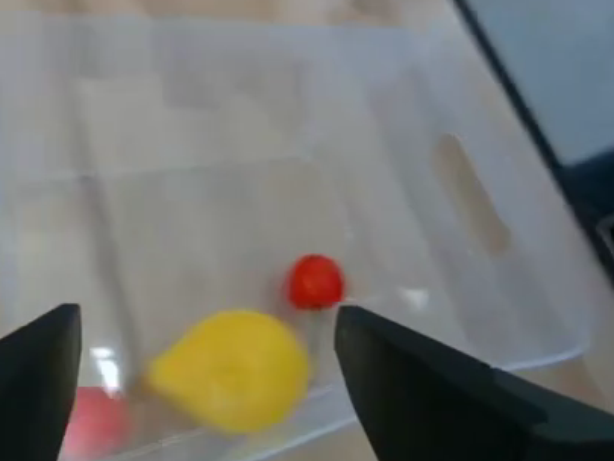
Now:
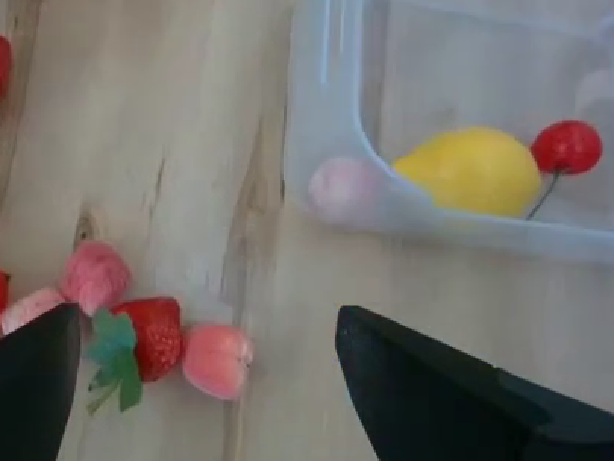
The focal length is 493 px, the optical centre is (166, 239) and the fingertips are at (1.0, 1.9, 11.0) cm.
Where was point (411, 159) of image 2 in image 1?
[169, 360]
